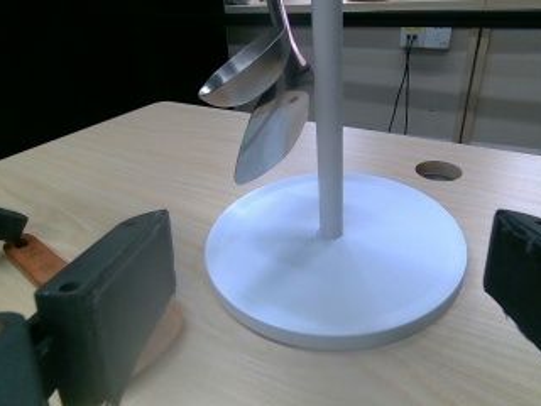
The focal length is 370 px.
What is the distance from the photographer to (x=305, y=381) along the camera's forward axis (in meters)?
0.20

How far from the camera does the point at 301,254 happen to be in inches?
11.15

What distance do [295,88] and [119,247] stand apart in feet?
0.70

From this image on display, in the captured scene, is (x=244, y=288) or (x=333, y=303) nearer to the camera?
(x=333, y=303)

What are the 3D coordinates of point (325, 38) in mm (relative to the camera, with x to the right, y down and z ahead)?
(33, -99, 218)

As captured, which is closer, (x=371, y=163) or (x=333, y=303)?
(x=333, y=303)

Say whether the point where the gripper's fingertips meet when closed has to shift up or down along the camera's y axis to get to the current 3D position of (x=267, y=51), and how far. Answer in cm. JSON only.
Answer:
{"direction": "up", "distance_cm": 8.9}

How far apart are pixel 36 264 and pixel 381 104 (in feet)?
4.65

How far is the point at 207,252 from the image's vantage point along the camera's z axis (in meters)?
0.30

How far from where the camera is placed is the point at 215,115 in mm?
622

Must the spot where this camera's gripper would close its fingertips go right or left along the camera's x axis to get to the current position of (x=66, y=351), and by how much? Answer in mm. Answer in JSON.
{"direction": "left", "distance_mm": 51}

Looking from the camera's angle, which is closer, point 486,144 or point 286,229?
point 286,229

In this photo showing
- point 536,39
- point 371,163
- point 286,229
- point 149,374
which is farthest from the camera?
point 536,39

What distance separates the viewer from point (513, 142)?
129.8 cm

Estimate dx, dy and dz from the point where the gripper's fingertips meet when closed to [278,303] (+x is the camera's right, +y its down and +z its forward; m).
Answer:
(-0.012, 0.060, 0.130)

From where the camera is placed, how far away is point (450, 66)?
1276 millimetres

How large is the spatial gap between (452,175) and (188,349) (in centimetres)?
31.1

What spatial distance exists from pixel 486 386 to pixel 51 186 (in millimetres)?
474

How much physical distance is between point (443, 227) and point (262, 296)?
6.18 inches

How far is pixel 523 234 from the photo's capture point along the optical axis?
0.08 m

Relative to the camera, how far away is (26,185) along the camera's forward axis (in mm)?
467

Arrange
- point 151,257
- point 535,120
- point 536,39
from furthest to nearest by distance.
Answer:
point 535,120 → point 536,39 → point 151,257

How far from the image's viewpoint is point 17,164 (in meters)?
0.52

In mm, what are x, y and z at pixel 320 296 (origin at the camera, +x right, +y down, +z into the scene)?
(34, 63, 244)

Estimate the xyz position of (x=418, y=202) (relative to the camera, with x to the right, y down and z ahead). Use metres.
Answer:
(0.134, -0.001, 0.322)

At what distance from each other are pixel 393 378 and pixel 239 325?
0.329 feet

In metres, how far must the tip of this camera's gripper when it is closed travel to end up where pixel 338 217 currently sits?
0.18
